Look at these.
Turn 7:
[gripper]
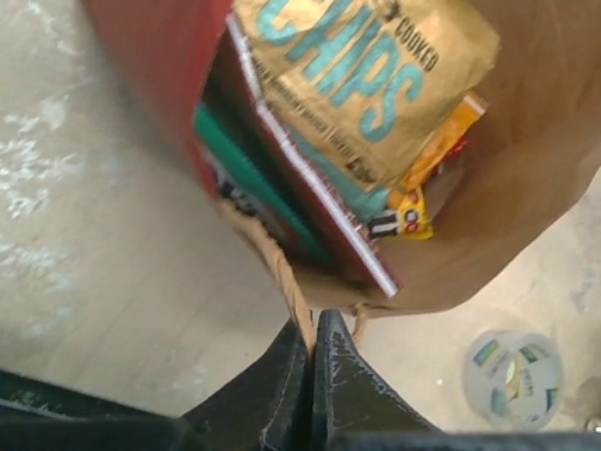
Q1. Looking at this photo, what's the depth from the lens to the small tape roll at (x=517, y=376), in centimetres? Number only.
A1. 54.9

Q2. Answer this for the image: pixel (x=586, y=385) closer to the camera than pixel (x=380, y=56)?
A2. No.

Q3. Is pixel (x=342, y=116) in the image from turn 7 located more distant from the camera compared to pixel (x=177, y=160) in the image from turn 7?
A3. No.

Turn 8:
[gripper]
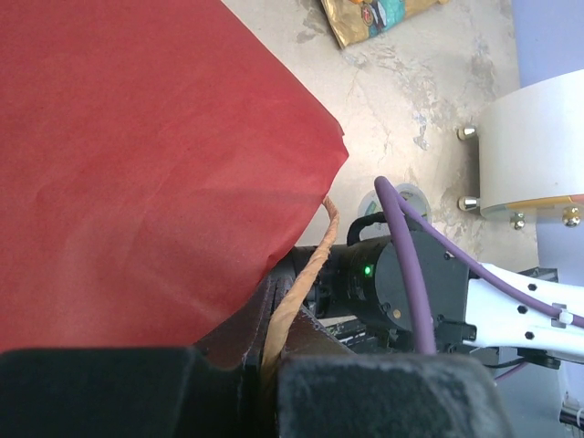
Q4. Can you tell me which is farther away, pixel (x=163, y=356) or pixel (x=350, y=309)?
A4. pixel (x=350, y=309)

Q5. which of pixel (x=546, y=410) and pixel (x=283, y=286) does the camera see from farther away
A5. pixel (x=546, y=410)

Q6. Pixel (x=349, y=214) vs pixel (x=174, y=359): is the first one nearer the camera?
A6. No.

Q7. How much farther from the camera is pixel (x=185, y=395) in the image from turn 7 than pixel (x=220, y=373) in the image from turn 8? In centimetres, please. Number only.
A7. 36.7

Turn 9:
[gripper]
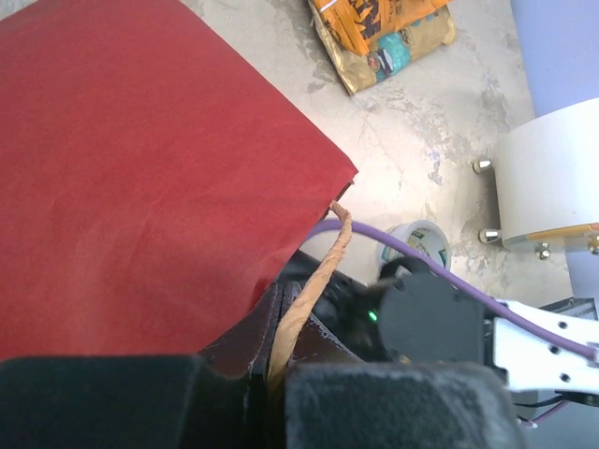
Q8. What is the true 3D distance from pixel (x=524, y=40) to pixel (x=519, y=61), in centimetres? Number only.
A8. 9.2

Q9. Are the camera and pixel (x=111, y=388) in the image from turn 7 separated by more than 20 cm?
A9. Yes.

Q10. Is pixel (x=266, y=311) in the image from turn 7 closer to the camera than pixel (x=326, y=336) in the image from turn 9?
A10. No.

